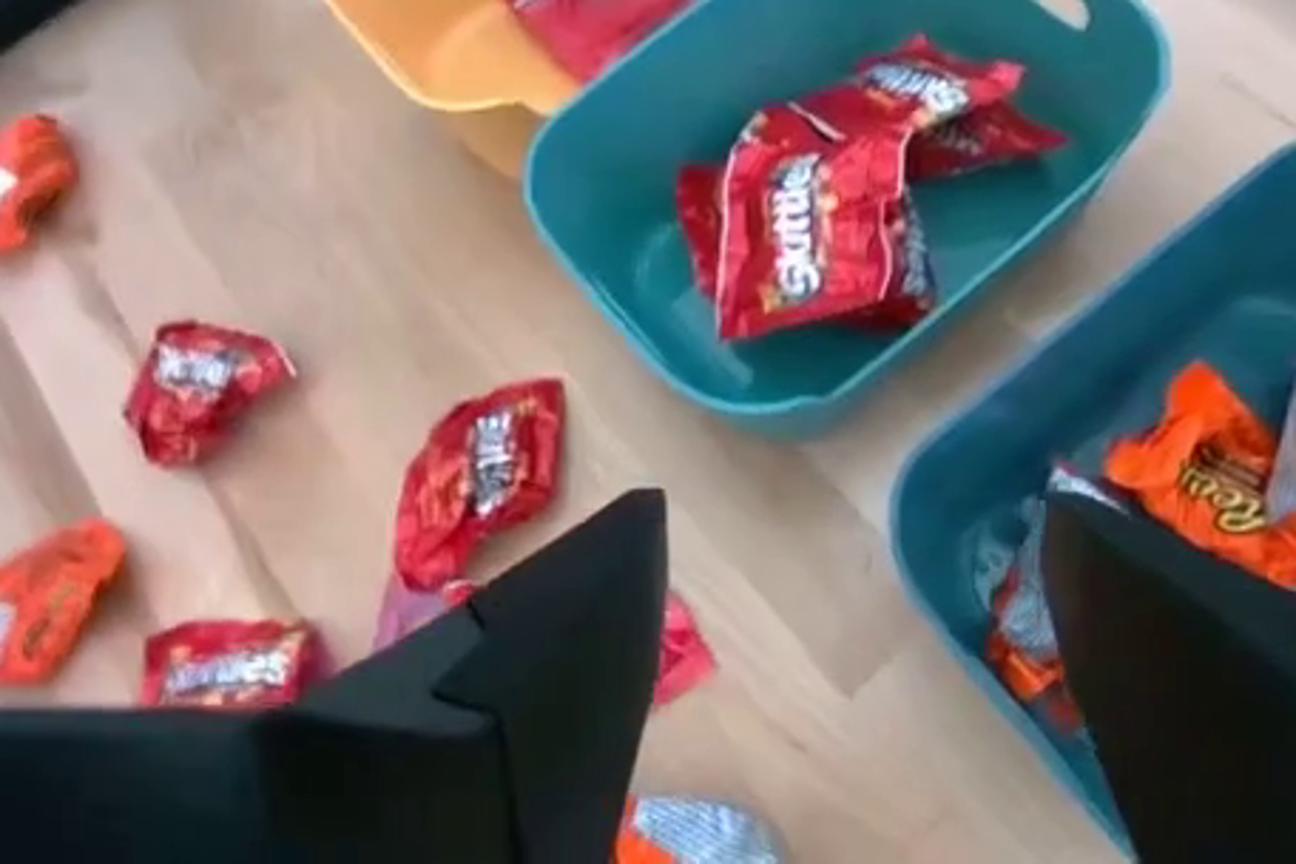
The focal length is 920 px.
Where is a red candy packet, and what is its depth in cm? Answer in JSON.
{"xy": [478, 484], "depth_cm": 34.7}
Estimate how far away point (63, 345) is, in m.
0.425
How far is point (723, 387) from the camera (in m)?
0.357
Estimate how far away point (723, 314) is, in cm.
32.9
